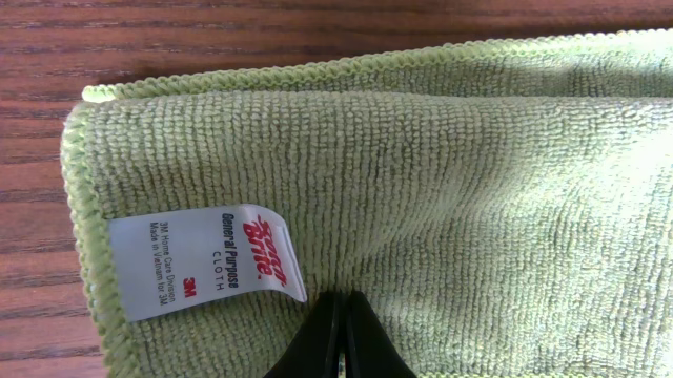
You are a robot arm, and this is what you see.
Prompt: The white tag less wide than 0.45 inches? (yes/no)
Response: No

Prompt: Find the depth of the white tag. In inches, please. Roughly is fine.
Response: 3 inches

